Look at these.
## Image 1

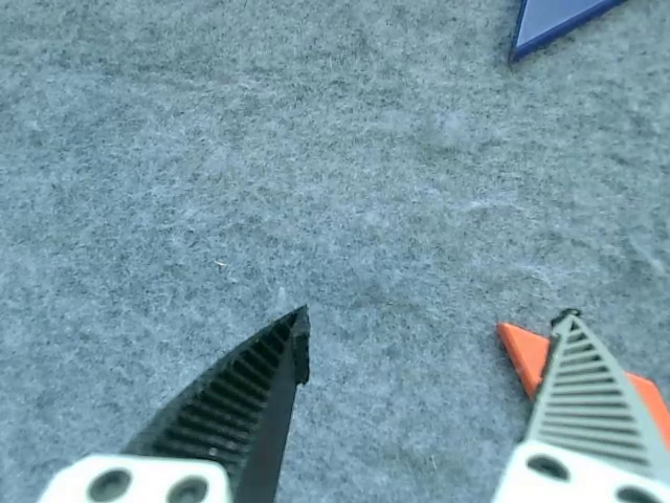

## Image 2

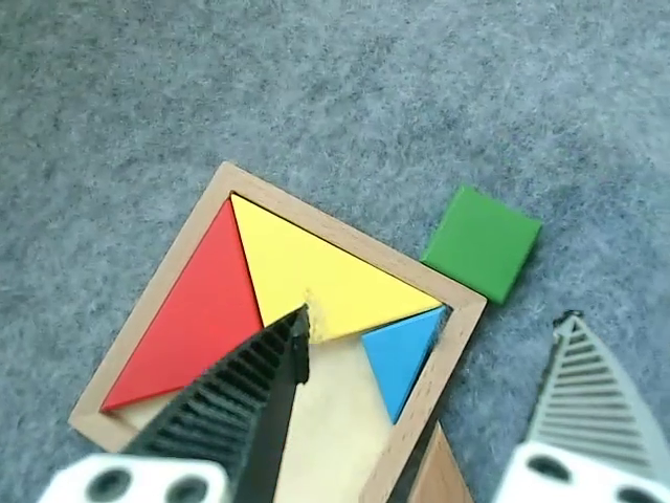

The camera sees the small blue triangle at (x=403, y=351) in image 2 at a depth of 179 millimeters.
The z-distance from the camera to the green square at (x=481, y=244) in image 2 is 184 millimeters.
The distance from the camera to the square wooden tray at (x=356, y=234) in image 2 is 192 millimeters.
